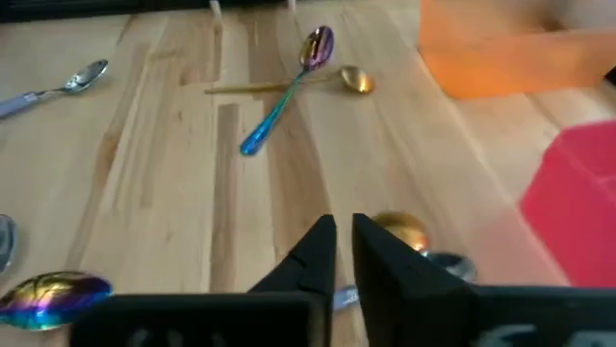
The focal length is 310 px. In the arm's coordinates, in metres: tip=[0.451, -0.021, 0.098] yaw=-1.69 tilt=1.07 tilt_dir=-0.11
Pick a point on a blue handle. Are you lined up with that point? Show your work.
Blue handle: pixel (279, 104)
Going straight down, the gripper lands at: (334, 319)
Gap right in the picture ~ -0.047 m
Gap up in the picture ~ 0.197 m
Picture right, in the arm's axes = (cos(yaw), sin(yaw)) = (cos(-1.69), sin(-1.69)) = (-0.119, -0.993)
Picture up, in the arm's axes = (-sin(yaw), cos(yaw)) = (0.993, -0.119)
Move = gap right * picture right + gap up * picture up = -0.047 * (-0.119, -0.993) + 0.197 * (0.993, -0.119) = (0.201, 0.023) m
New position = tip + move = (0.451, -0.021) + (0.201, 0.023) = (0.652, 0.002) m
Distance to move = sqrt(0.201**2 + 0.023**2) = 0.202 m
Lined up (within 0.02 m)? 0.202 >= 0.02, so no
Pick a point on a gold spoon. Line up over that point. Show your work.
Gold spoon: pixel (289, 85)
Going straight down, the gripper lands at: (334, 319)
Gap right in the picture ~ -0.039 m
Gap up in the picture ~ 0.231 m
Picture right, in the arm's axes = (cos(yaw), sin(yaw)) = (cos(-1.69), sin(-1.69)) = (-0.119, -0.993)
Picture up, in the arm's axes = (-sin(yaw), cos(yaw)) = (0.993, -0.119)
Move = gap right * picture right + gap up * picture up = -0.039 * (-0.119, -0.993) + 0.231 * (0.993, -0.119) = (0.234, 0.011) m
New position = tip + move = (0.451, -0.021) + (0.234, 0.011) = (0.685, -0.010) m
Distance to move = sqrt(0.234**2 + 0.011**2) = 0.234 m
Lined up before the move (within 0.02 m)? 0.234 >= 0.02, so no
